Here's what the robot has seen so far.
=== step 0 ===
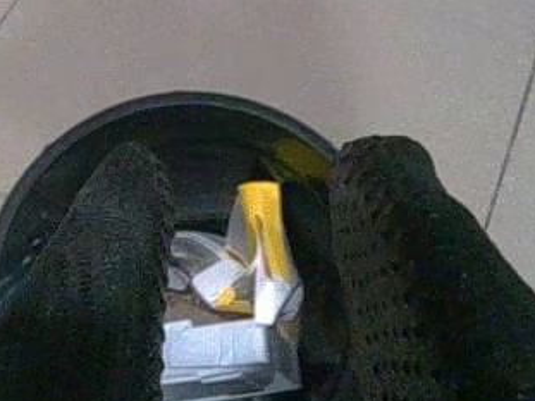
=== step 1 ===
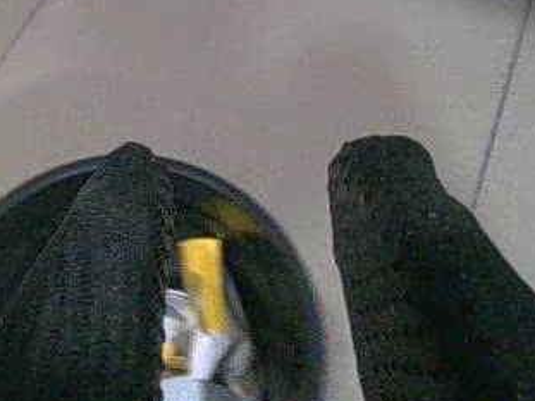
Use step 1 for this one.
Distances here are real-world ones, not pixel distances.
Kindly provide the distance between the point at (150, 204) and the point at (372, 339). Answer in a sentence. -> A straight line from the point at (150, 204) to the point at (372, 339) would be 3.1 centimetres long.
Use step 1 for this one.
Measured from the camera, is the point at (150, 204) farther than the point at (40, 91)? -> no
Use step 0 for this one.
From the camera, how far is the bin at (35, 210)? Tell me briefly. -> The depth of the bin at (35, 210) is 43.8 centimetres.
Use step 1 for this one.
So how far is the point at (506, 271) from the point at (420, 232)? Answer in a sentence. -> The Euclidean distance from the point at (506, 271) to the point at (420, 232) measures 0.9 centimetres.
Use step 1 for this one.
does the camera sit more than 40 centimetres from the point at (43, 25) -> yes
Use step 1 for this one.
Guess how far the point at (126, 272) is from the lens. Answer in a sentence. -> In camera coordinates, the point at (126, 272) has a depth of 7.0 centimetres.
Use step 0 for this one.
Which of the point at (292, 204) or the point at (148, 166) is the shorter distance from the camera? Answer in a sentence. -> Of the two, the point at (292, 204) and the point at (148, 166), the one nearest the camera is the point at (148, 166).
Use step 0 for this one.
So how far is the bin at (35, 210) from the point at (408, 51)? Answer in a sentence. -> The real-world distance between the bin at (35, 210) and the point at (408, 51) is approximately 44.4 centimetres.
